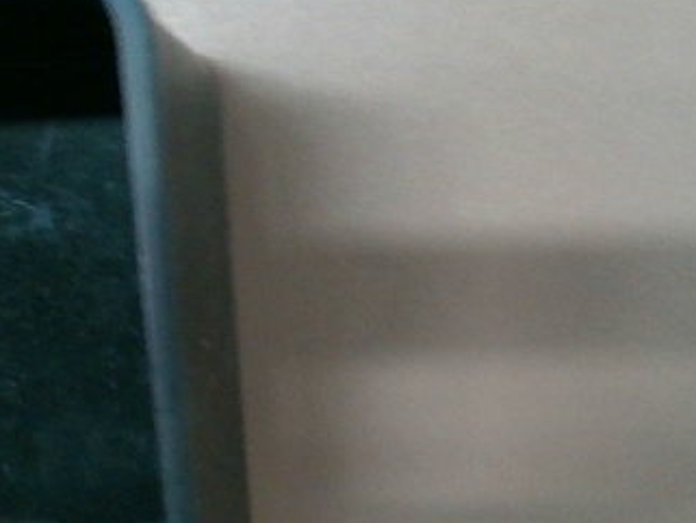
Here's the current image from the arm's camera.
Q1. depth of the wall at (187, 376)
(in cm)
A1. I'd say 13.3 centimeters.

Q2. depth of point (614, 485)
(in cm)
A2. I'd say 22.3 centimeters.

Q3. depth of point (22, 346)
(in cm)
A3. I'd say 21.8 centimeters.

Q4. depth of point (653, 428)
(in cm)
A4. I'd say 22.1 centimeters.

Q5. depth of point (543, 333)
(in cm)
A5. I'd say 21.8 centimeters.

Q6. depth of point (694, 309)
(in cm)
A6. I'd say 21.5 centimeters.

